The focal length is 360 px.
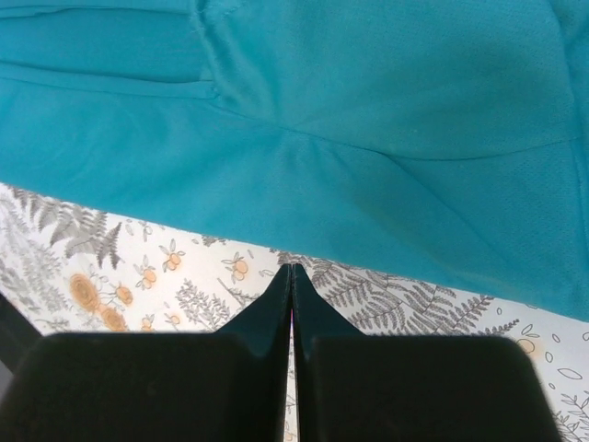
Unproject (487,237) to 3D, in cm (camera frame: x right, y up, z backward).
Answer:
(9.5, -0.6, -17.7)

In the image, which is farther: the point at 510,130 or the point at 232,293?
the point at 232,293

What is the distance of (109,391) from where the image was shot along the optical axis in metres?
0.031

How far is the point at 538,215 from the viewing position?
6.54 inches

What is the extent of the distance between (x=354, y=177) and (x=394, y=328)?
0.324 feet

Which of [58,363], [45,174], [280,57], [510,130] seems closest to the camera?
[58,363]

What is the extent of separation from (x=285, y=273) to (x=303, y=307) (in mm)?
36

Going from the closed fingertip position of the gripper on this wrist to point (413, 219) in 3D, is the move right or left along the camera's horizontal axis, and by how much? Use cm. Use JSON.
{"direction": "right", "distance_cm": 6.2}

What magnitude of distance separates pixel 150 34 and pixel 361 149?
0.496 ft

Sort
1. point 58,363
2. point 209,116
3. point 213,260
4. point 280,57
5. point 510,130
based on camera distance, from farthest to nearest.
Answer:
point 213,260
point 209,116
point 280,57
point 510,130
point 58,363

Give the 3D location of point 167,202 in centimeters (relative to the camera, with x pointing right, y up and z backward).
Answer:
(-9.0, 1.6, -25.6)

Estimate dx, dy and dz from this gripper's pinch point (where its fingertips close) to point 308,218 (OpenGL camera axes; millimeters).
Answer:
(9, 23, -60)

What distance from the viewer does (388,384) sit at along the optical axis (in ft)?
0.101

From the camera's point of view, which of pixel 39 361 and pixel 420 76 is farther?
pixel 420 76

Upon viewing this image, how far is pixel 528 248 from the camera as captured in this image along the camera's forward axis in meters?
0.172

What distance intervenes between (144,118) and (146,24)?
57mm

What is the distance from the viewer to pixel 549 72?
0.147 m

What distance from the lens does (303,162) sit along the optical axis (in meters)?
0.200

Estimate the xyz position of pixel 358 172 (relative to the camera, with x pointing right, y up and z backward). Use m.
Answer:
(0.033, 0.027, -0.189)

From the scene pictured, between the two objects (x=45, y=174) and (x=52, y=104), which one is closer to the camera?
(x=52, y=104)

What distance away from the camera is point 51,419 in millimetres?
29

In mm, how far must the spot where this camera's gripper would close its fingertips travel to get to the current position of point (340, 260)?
66

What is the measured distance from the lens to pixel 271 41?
18.8 centimetres

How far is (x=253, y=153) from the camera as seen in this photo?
210 millimetres

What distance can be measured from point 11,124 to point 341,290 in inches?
12.27

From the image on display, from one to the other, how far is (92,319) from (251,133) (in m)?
0.274

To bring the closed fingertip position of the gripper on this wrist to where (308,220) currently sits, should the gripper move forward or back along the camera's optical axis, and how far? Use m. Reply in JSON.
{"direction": "forward", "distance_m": 0.060}
